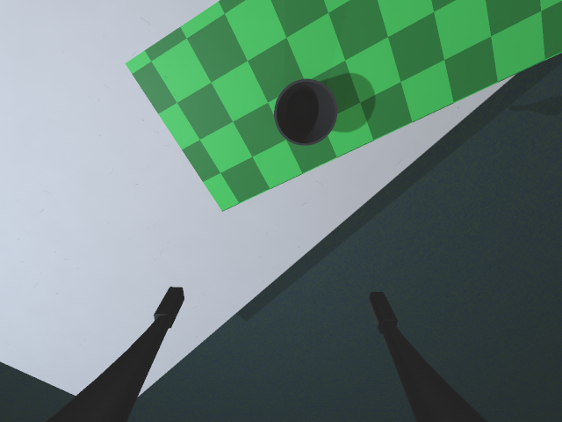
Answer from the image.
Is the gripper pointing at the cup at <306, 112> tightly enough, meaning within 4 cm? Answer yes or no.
No
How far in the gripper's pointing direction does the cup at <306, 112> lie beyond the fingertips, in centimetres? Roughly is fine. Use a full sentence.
Moving straight along its axis, the tool tip reaches the level of the cup at <306, 112> after 31 cm.
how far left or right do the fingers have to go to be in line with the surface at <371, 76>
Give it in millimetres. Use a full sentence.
Seen from the wrist camera, the surface at <371, 76> is offset from the fingertips by 126 mm right.
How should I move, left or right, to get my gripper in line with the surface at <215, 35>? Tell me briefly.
The surface at <215, 35> lies to the gripper's left.
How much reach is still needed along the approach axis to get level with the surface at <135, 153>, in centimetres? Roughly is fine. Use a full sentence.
To be level with the surface at <135, 153>, the gripper must still advance 32 cm.
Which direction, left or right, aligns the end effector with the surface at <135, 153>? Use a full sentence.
In the photo, the surface at <135, 153> is found to the left of the gripper.
